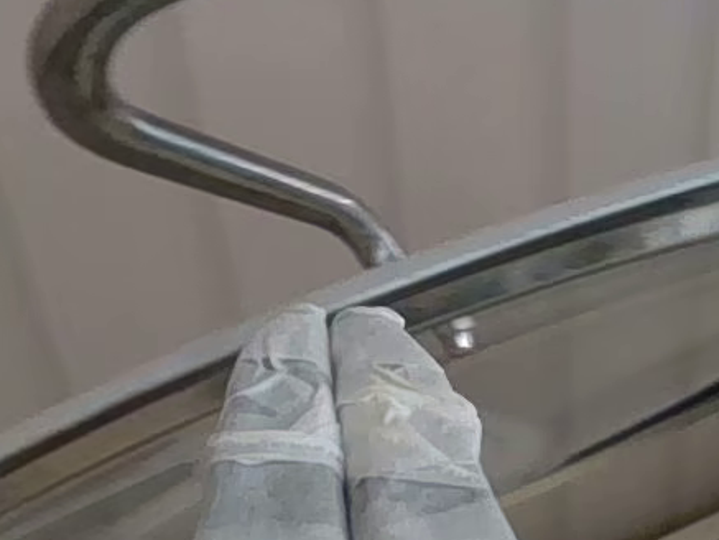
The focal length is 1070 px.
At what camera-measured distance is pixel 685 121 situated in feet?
1.611

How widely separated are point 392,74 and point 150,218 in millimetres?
105

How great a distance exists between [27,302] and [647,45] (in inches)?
10.58

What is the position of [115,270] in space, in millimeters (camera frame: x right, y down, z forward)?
(-90, 0, 394)

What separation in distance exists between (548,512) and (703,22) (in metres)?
0.241

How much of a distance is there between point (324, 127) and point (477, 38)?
0.068 metres

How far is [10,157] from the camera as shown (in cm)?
35.9

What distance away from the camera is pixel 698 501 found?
0.604 meters

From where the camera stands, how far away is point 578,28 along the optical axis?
0.445 meters

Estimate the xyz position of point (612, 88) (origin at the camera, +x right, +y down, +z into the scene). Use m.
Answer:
(0.102, -0.073, 0.465)

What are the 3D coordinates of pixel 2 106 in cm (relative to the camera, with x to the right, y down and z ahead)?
(-11.7, -5.4, 35.1)

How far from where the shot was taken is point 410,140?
0.431m

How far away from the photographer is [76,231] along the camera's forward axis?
14.99 inches

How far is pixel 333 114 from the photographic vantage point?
410 millimetres

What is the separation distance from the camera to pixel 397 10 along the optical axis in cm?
40.5

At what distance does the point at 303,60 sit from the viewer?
0.396 meters

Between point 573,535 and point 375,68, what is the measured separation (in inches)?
11.35
